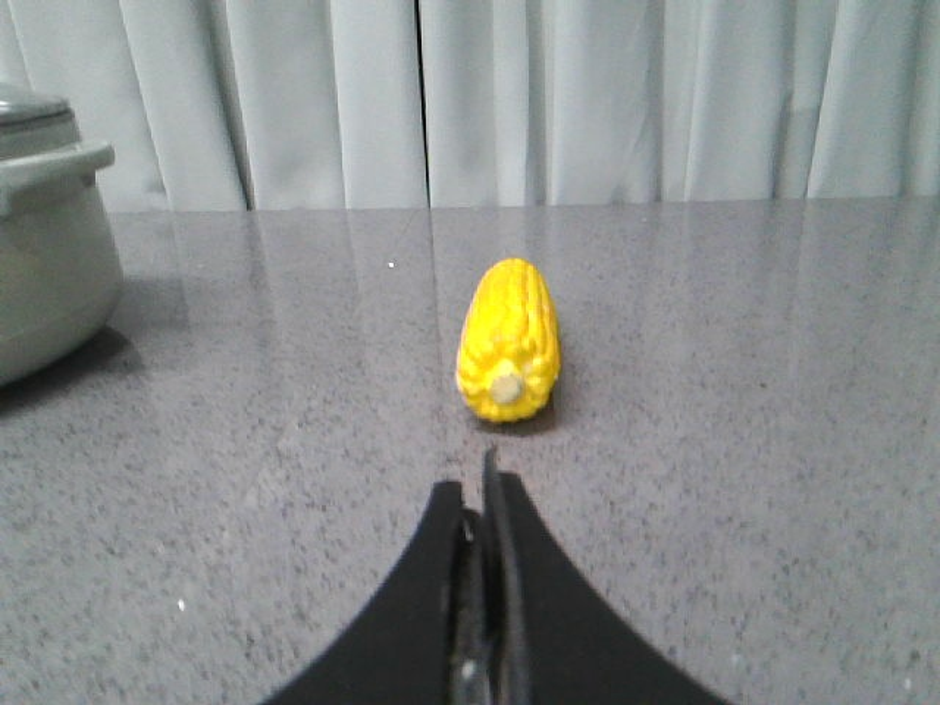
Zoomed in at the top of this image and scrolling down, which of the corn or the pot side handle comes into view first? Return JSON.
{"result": "the pot side handle"}
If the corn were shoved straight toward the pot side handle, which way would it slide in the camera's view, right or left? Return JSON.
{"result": "left"}
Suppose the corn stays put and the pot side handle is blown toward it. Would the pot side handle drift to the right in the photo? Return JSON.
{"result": "yes"}
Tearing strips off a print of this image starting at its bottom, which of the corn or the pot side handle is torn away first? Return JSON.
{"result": "the corn"}
